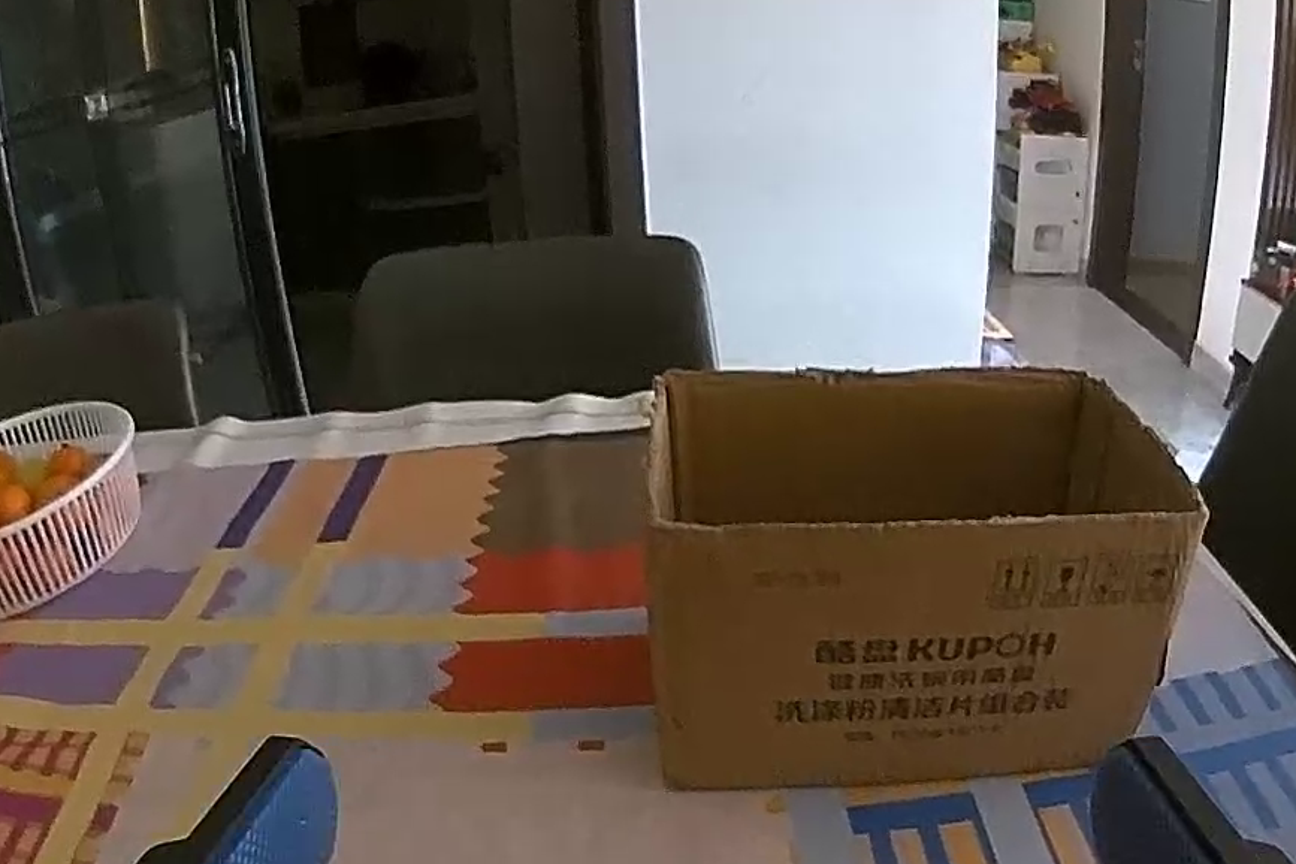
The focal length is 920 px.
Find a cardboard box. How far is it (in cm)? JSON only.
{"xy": [927, 576], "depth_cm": 34.6}
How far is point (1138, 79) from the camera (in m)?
3.108
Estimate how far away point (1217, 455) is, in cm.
89.9
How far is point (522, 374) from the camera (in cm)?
90.1
